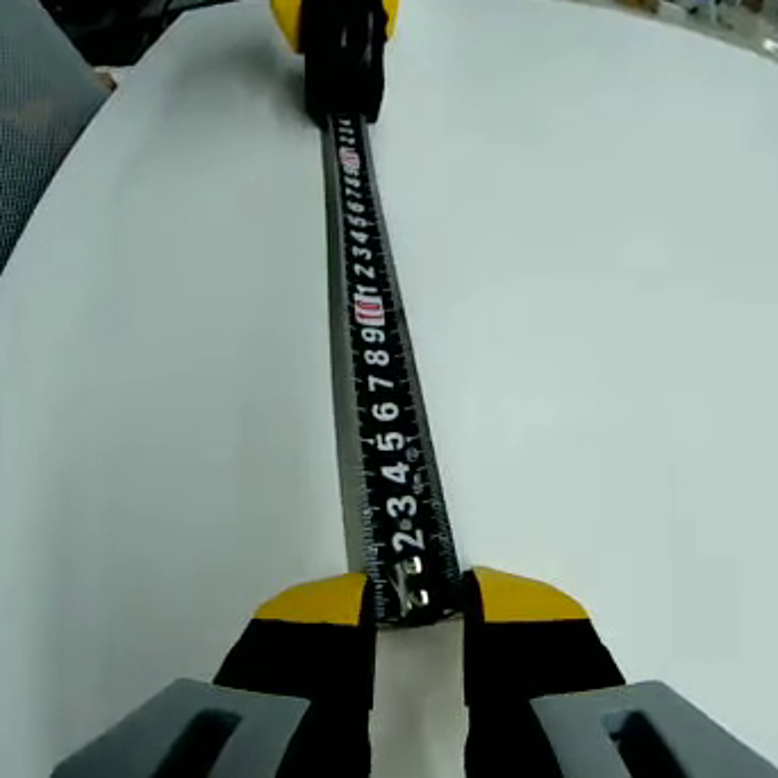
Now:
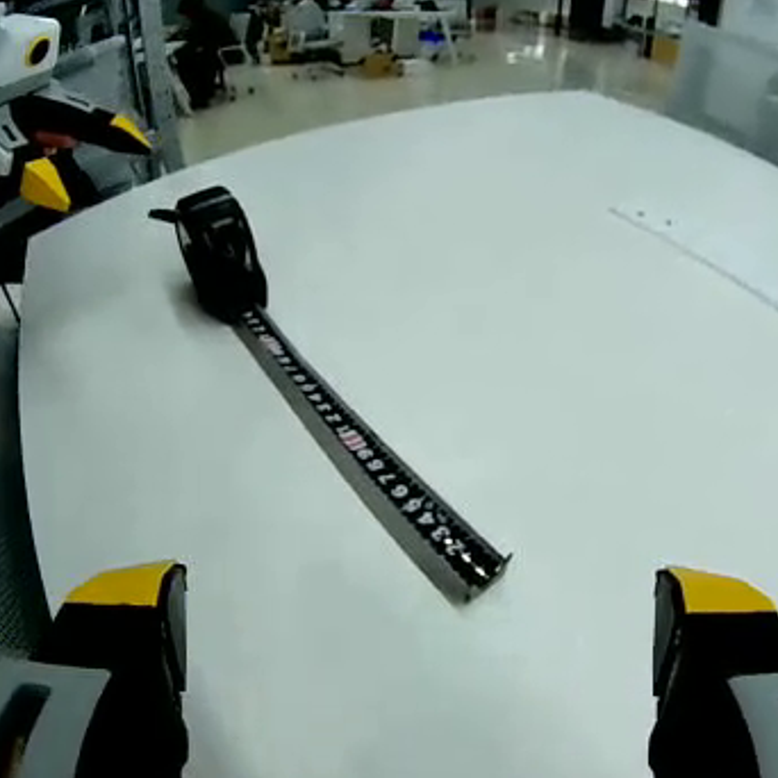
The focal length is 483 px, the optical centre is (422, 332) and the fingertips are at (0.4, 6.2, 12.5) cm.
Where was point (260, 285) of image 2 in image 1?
[374, 94]
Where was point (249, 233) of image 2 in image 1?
[381, 27]
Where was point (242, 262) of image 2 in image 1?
[359, 56]
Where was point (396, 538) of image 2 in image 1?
[342, 480]
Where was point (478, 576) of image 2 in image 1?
[410, 603]
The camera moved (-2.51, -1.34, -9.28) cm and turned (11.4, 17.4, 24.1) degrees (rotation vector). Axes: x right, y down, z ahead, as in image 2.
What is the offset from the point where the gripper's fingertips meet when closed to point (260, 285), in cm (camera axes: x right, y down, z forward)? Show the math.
Match in image 1: (374, 94)
Lens distortion: noticeable, but triangulation still works here
With the camera's turn undone = (374, 94) rotated by (-11.4, -17.4, -24.1) degrees = (149, 256)
Parallax in x = 149 - 260 = -111 px
Pixels from centre = 149 - 422 = -273 px
Depth = (focal length × move right - pixels from centre × move ahead) / parallax = (483 × (-2.51) - (-273) × (-9.28)) / (-111) = (-1212.33 - 2533.44) / (-111) = -3745.77 / (-111) = 33.7 cm
Right of the camera ≈ -11.8 cm
Down from the camera ≈ -3.4 cm
Offset = (right, down, depth) - fingertips = (-11.8, -3.4, 33.7) - (0.4, 6.2, 12.5) = (-12.2, -9.6, 21.2) cm
Between the fingers? no
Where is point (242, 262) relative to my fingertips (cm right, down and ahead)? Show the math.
Match in image 1: (359, 56)
Lens distortion: noticeable, but triangulation still works here
With the camera's turn undone = (359, 56) rotated by (-11.4, -17.4, -24.1) degrees = (119, 226)
Parallax in x = 119 - 242 = -123 px
Pixels from centre = 119 - 422 = -303 px
Depth = (focal length × move right - pixels from centre × move ahead) / parallax = (483 × (-2.51) - (-303) × (-9.28)) / (-123) = (-1212.33 - 2811.84) / (-123) = -4024.17 / (-123) = 32.7 cm
Right of the camera ≈ -12.9 cm
Down from the camera ≈ -5.0 cm
Offset = (right, down, depth) - fingertips = (-12.9, -5.0, 32.7) - (0.4, 6.2, 12.5) = (-13.3, -11.2, 20.2) cm
Between the fingers? no
